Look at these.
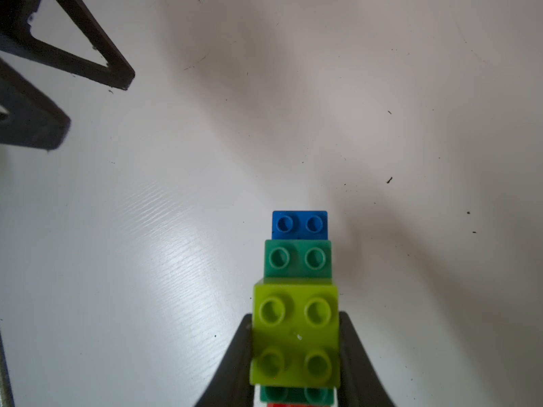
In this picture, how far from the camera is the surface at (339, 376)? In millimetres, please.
roughly 77 millimetres
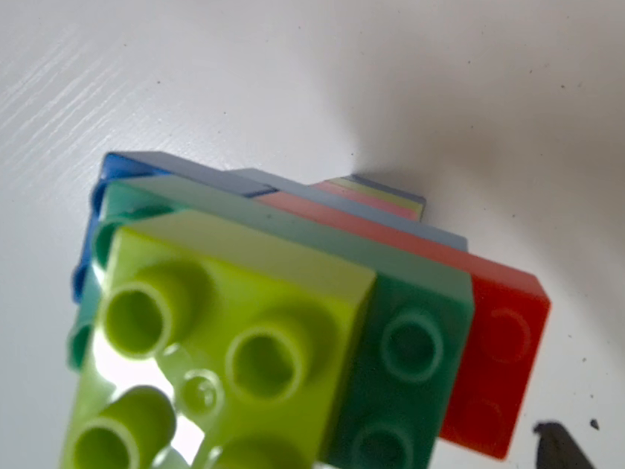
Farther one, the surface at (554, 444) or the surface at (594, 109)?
the surface at (594, 109)
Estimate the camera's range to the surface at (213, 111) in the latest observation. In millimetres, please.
roughly 206 millimetres
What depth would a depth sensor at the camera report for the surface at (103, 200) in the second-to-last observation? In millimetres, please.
roughly 253 millimetres
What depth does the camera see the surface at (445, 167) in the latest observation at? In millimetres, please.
roughly 186 millimetres
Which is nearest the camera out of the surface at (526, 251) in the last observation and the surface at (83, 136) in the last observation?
the surface at (526, 251) in the last observation
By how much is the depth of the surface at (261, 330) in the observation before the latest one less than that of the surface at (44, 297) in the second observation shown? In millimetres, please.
153 millimetres
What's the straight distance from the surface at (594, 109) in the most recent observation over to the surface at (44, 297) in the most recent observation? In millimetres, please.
roughly 236 millimetres
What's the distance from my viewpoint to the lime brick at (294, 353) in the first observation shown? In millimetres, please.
roughly 81 millimetres
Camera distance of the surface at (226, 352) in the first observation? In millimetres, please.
roughly 76 millimetres
